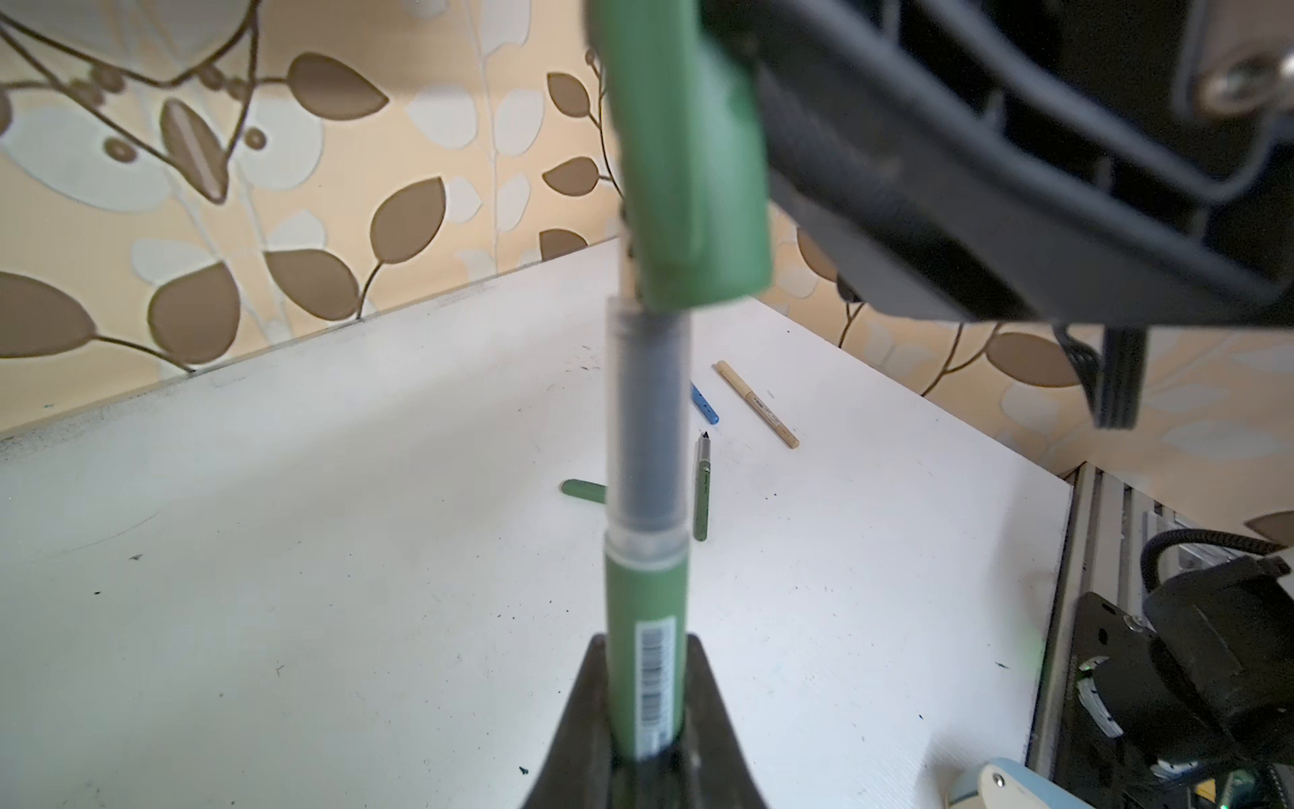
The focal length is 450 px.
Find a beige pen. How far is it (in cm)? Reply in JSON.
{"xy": [758, 405], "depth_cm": 52.2}
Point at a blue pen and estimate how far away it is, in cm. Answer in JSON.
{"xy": [704, 405], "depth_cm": 50.8}
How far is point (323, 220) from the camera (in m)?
0.479
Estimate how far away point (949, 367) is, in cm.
62.0
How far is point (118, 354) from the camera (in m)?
0.415
